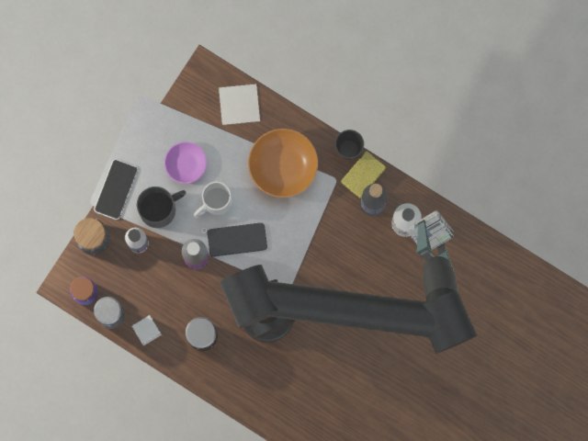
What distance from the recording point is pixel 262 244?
5450 millimetres

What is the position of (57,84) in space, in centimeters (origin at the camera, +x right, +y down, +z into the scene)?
(-68.2, -39.1, 641.2)

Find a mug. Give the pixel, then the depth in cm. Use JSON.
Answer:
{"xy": [215, 199], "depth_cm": 547.0}

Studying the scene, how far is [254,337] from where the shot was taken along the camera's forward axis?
17.706 ft

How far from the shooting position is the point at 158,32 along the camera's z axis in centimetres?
643.3

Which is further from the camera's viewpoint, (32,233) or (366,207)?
(32,233)

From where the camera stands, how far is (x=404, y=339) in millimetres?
5429

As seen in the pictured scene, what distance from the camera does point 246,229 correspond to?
5.456 metres

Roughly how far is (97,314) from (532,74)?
172.1 centimetres

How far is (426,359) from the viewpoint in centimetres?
542.2

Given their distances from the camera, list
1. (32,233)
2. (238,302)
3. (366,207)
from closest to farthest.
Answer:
(238,302) < (366,207) < (32,233)

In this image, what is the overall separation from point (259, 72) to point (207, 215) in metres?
1.041

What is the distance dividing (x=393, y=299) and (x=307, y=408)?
622 mm

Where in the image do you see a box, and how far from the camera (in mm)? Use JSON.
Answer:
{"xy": [434, 230], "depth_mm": 5113}

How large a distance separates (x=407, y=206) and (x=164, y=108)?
2.158 ft

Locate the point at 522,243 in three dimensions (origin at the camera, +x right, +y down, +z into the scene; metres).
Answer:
(0.651, 0.067, 6.347)

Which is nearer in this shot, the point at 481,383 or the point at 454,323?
the point at 454,323

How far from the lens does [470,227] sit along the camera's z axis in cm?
546.7

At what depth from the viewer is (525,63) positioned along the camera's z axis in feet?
21.063
